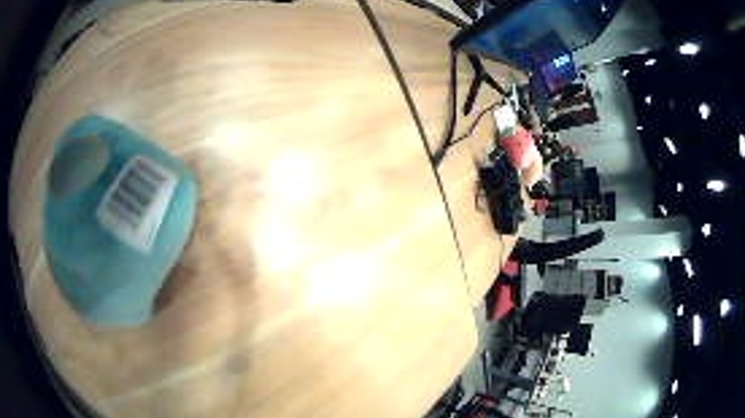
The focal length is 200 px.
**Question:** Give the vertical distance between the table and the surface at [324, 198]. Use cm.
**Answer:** 0.0 centimeters

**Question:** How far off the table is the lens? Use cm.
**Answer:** 17.9 centimeters

